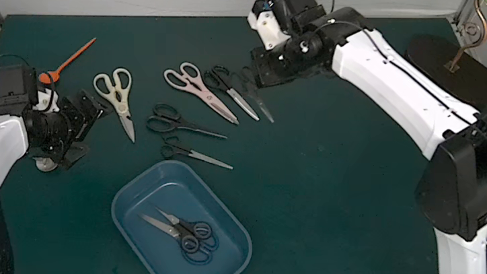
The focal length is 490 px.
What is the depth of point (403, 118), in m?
0.58
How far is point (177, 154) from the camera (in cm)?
99.7
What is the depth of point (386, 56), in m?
0.60
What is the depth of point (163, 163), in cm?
91.1
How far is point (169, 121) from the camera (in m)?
1.04
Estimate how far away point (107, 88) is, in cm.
109.4
